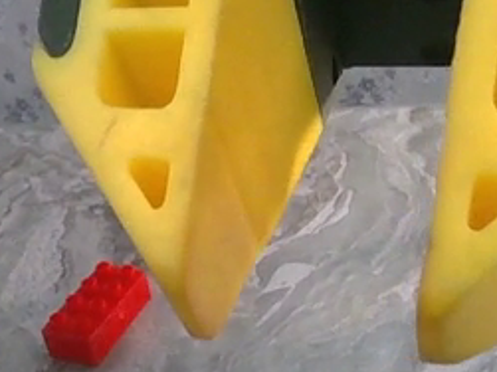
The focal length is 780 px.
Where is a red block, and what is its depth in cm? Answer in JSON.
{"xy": [82, 333], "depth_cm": 41.0}
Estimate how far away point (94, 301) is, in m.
0.427
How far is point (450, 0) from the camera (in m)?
0.133
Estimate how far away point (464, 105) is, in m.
0.079
